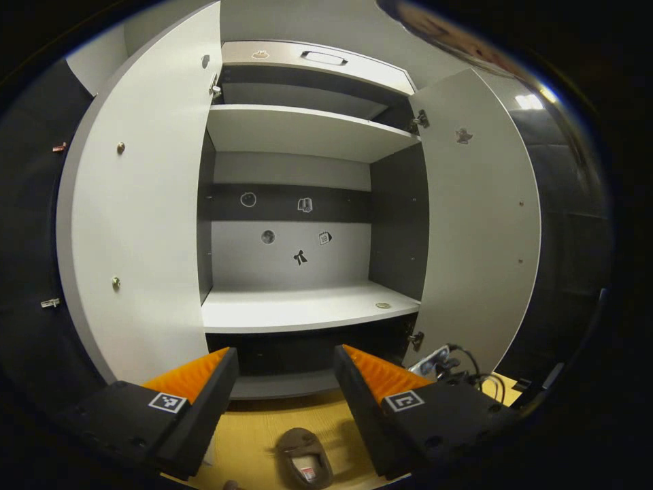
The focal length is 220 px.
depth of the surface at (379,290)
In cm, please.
61.0 centimetres.

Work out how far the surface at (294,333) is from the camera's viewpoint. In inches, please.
Approximately 25.7 inches.

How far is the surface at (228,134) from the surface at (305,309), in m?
Somewhere around 0.499 metres.

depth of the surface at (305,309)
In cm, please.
43.6 centimetres, roughly.

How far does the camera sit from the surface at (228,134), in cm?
Roughly 42.8 centimetres.

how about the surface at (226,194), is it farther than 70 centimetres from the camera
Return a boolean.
False

